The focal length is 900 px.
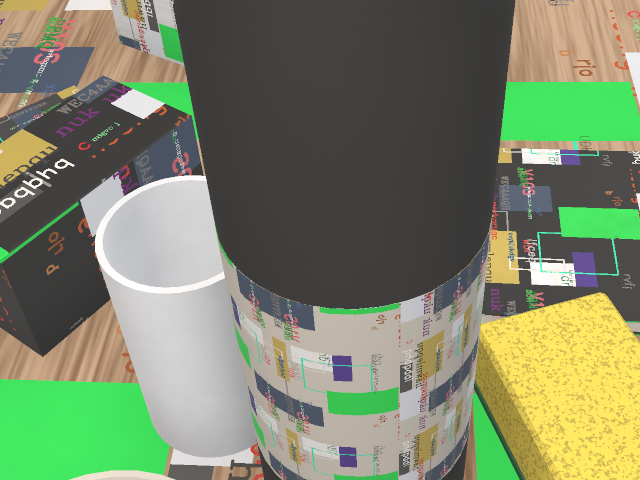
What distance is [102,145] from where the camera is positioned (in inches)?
17.77

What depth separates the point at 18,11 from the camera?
69.0 centimetres

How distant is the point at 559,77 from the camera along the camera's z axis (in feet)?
1.937

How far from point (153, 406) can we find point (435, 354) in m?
0.157

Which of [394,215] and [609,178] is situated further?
[609,178]

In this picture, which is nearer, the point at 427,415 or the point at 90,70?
the point at 427,415

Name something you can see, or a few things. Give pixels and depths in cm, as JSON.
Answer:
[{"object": "mug", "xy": [177, 321], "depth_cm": 33.6}]

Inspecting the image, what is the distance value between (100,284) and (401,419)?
21.7 centimetres

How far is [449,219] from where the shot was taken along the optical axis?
0.243m

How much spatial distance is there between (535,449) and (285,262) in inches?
6.41

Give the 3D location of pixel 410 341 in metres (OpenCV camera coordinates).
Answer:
(0.027, 0.031, 0.271)

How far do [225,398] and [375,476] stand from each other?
8.2 cm

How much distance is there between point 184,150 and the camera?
1.551 feet

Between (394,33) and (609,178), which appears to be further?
(609,178)

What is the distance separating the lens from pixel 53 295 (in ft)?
1.431

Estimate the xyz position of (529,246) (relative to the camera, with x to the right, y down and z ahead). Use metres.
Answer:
(0.109, 0.003, 0.469)

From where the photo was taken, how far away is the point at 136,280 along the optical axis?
38.6 centimetres

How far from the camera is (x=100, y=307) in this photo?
46.9cm
